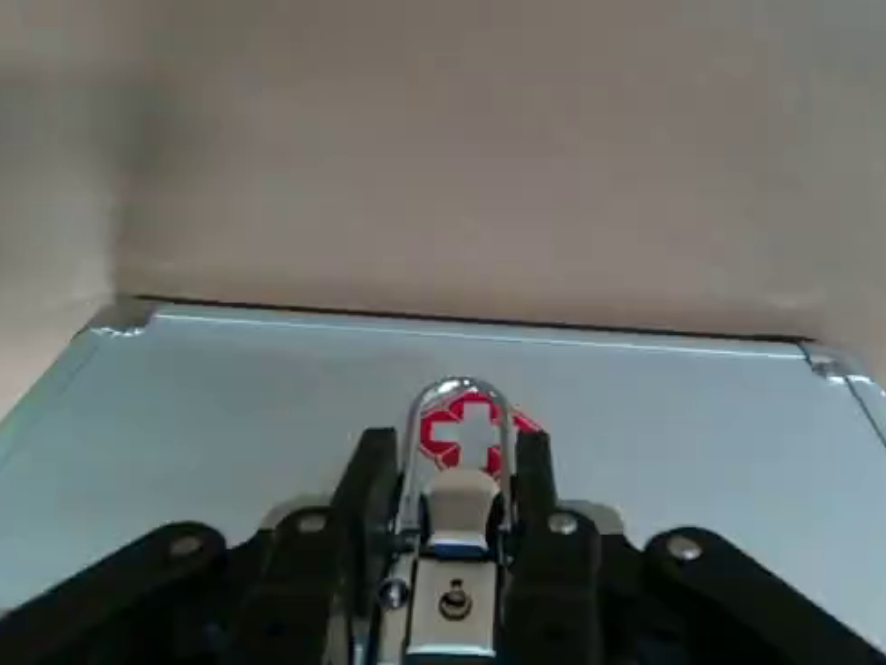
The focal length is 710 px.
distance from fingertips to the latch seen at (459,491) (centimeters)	0.6
